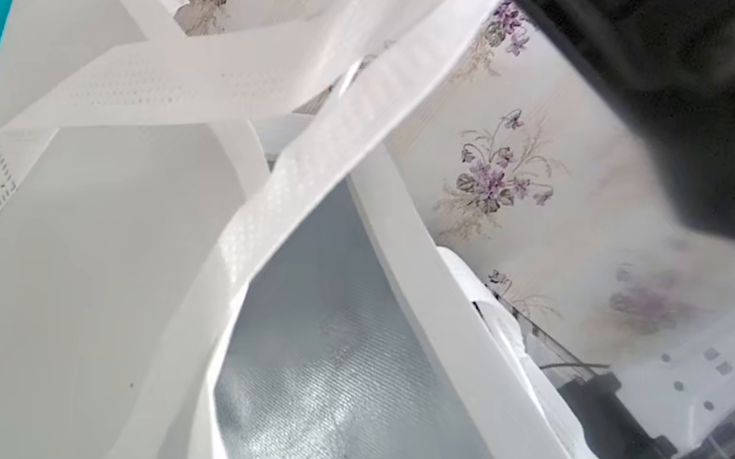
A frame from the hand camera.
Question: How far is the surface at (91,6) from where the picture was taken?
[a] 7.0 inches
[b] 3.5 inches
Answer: [a] 7.0 inches

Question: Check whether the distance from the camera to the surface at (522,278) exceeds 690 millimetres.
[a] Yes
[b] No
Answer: [a] Yes

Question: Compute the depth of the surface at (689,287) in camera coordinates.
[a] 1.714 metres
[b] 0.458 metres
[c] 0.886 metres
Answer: [c] 0.886 metres

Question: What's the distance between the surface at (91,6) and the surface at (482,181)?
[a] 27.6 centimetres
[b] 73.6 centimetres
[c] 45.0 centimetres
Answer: [b] 73.6 centimetres

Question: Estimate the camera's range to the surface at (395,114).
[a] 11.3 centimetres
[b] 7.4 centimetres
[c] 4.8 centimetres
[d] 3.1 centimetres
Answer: [a] 11.3 centimetres

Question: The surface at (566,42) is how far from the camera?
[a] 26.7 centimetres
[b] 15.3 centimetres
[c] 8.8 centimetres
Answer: [b] 15.3 centimetres

